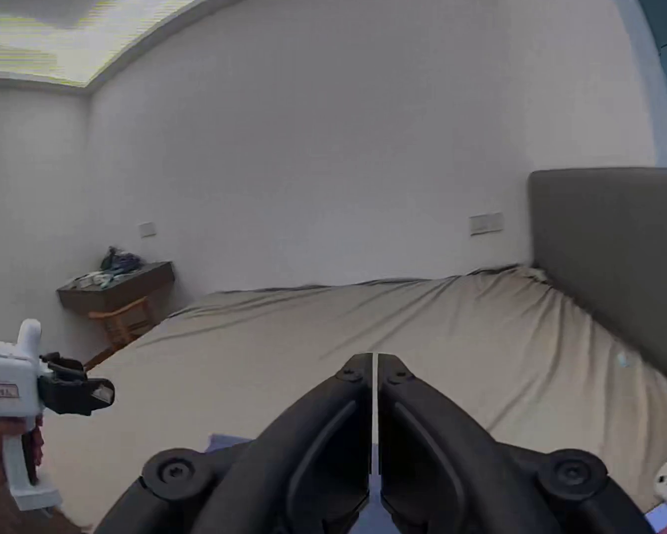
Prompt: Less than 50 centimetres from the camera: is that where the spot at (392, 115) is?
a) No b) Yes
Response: a

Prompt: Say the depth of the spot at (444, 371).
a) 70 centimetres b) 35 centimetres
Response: a

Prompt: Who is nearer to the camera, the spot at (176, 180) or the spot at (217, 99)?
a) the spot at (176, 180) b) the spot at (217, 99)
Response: b

